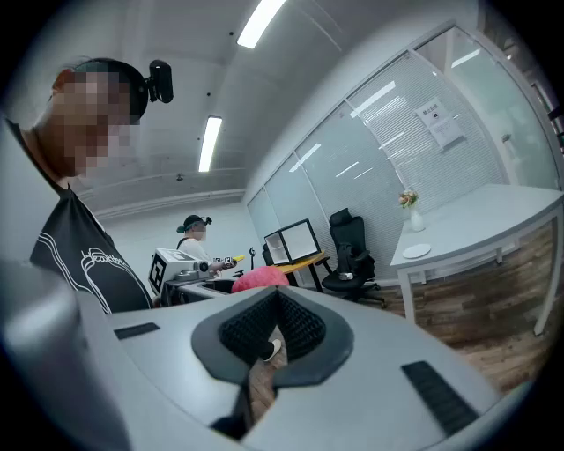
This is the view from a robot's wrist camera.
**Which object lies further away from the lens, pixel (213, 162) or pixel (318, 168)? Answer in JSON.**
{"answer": "pixel (213, 162)"}

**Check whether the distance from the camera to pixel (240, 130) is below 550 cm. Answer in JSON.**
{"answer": true}

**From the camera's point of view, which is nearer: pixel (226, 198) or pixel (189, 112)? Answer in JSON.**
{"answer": "pixel (189, 112)"}

